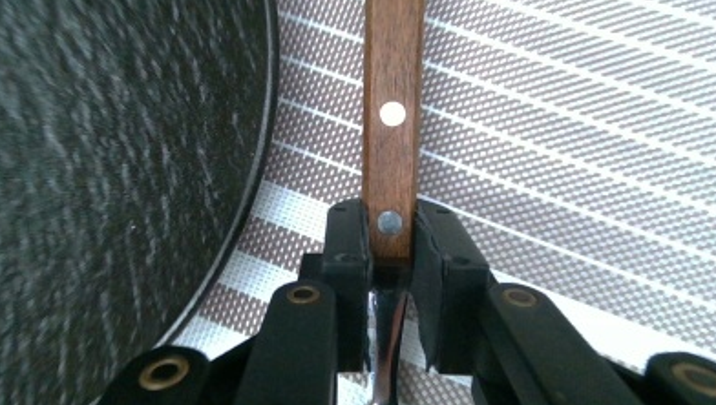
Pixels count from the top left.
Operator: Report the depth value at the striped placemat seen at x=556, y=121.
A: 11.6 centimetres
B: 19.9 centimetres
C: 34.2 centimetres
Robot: A: 11.6 centimetres
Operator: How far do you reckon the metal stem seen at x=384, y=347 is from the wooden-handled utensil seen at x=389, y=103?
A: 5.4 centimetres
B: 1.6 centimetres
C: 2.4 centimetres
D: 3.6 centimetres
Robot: A: 5.4 centimetres
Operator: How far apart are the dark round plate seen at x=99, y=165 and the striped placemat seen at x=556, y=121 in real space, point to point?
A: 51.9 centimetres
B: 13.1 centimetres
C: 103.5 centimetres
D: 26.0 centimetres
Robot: B: 13.1 centimetres
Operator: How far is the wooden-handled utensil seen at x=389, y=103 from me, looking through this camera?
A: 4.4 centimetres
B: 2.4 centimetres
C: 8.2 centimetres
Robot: C: 8.2 centimetres
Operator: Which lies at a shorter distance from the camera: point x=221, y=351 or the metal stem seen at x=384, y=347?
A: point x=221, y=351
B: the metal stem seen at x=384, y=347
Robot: B: the metal stem seen at x=384, y=347
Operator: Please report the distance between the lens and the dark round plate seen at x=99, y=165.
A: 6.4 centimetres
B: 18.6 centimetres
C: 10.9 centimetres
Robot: C: 10.9 centimetres
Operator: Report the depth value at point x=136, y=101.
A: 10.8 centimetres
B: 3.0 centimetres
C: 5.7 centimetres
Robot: A: 10.8 centimetres
